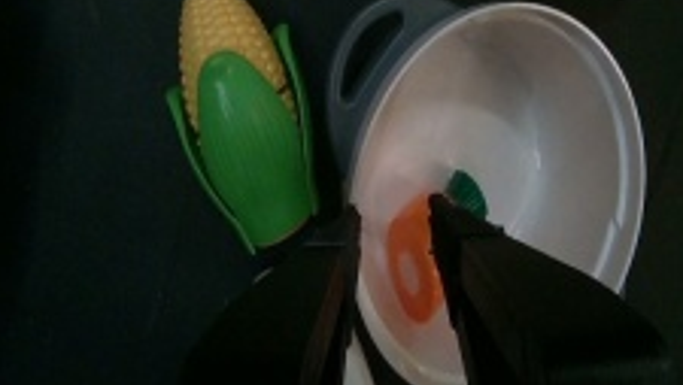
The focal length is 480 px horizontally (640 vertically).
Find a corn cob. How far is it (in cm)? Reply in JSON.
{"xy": [214, 16], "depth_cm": 15.2}
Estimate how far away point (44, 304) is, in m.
0.191
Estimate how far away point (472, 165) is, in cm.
21.5
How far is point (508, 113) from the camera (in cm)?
21.3
